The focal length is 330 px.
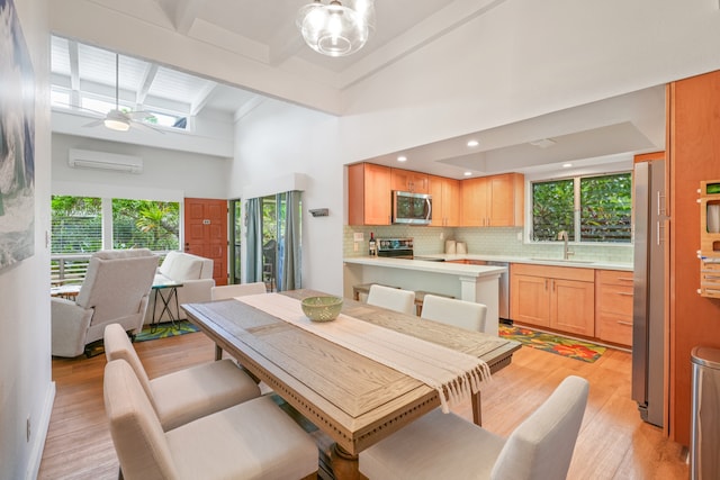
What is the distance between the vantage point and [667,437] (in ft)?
6.38

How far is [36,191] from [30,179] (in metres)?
0.46

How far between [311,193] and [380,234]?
1.13 meters

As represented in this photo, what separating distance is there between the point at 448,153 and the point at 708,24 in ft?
6.56

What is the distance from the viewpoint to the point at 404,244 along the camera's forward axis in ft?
15.2

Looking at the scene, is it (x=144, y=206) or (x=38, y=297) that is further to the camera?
(x=144, y=206)

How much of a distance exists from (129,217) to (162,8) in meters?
4.78

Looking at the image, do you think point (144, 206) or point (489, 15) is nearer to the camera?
point (489, 15)

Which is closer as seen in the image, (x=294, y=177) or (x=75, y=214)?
(x=294, y=177)

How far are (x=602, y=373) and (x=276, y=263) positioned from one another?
14.0 ft

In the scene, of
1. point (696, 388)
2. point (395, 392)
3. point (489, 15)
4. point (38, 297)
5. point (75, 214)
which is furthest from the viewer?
point (75, 214)

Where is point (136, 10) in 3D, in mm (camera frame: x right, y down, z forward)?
(-1828, -1879, 2680)

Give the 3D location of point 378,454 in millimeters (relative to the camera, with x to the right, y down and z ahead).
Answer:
(67, 776, 1183)

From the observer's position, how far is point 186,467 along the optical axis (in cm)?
111

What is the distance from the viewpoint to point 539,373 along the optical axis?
2.88m

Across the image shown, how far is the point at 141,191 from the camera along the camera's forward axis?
6.29 meters

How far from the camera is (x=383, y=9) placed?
9.31 ft

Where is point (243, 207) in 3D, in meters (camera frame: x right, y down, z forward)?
(-2.25, -0.63, 6.34)

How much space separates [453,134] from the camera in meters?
2.84

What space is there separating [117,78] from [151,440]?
19.9 ft

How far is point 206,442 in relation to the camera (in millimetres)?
1249

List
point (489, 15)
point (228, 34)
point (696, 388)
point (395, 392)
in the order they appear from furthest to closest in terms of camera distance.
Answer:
point (228, 34), point (489, 15), point (696, 388), point (395, 392)

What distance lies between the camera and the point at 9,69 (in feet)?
3.65
